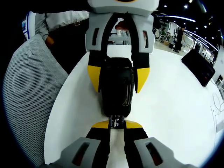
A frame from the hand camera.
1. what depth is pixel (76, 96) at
16.0 cm.
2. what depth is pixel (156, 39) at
338.9 cm.
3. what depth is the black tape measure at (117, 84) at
8.5 cm.
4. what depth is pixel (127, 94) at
8.9 cm.
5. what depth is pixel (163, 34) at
293.9 cm.
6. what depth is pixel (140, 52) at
9.1 cm.
